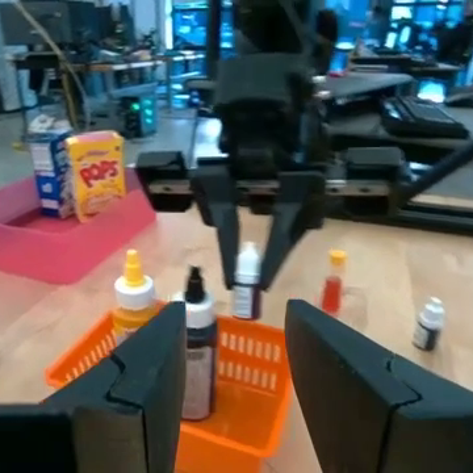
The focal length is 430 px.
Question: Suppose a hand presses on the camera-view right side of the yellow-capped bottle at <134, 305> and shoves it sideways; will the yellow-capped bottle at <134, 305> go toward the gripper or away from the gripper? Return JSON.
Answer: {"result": "away from the gripper"}

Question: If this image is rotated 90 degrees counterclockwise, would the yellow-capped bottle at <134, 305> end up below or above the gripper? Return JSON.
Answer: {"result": "below"}

